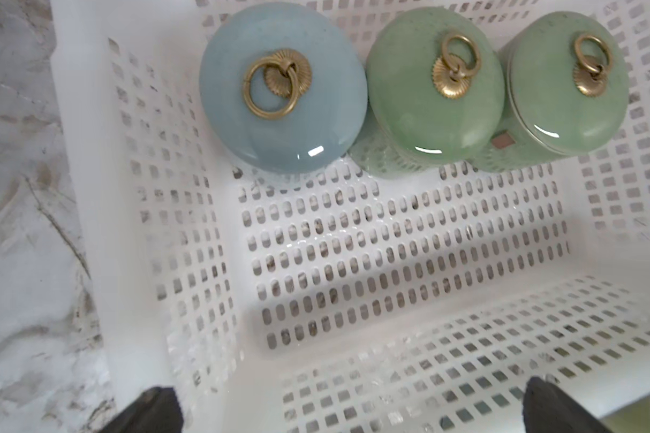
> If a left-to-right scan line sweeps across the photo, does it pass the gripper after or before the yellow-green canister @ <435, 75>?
before
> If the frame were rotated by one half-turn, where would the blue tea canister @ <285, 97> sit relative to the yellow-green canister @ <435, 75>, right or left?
right
